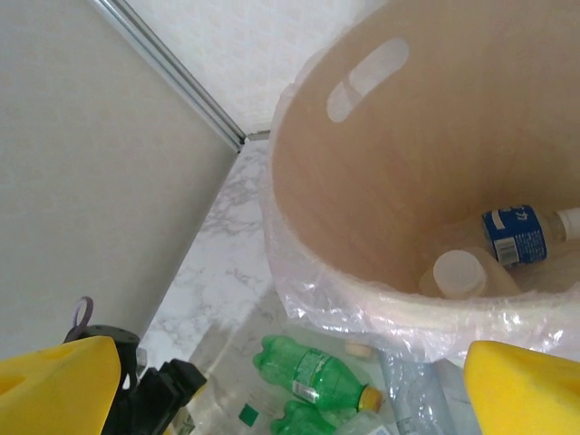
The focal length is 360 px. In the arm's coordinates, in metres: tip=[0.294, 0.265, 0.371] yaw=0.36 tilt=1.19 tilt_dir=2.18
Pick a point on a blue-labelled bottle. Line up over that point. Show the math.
Blue-labelled bottle: pixel (512, 234)
Where the gripper would land: below the image
Error right in the image ≈ 0.089 m
Error up in the image ≈ 0.193 m
Image right, in the arm's axes = (cos(yaw), sin(yaw)) = (cos(0.36), sin(0.36)) = (0.936, 0.352)
Image up, in the arm's axes = (-sin(yaw), cos(yaw)) = (-0.352, 0.936)
Move = error right × image right + error up × image up = 0.089 × (0.936, 0.352) + 0.193 × (-0.352, 0.936) = (0.015, 0.212) m
New position = tip + move = (0.294, 0.265) + (0.015, 0.212) = (0.309, 0.477) m
Distance to move = √(0.015² + 0.212²) = 0.213 m
Already lined up (within 0.02 m)? 0.213 ≥ 0.02, so no
